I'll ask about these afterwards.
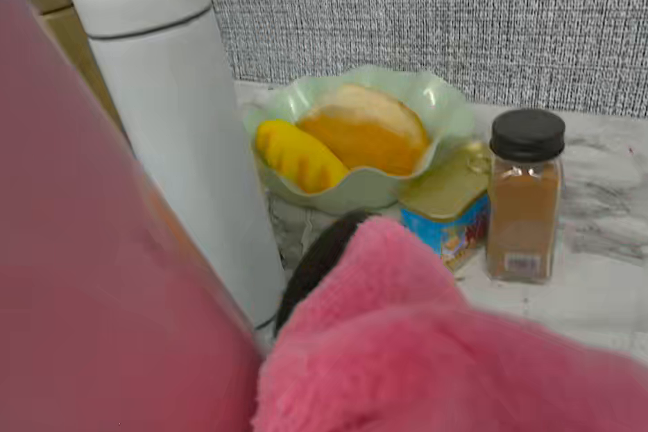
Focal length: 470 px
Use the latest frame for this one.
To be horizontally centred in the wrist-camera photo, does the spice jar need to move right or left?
Left

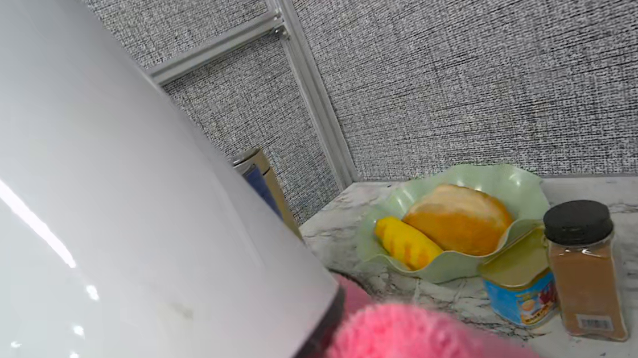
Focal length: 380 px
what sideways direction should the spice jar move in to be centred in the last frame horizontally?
Left

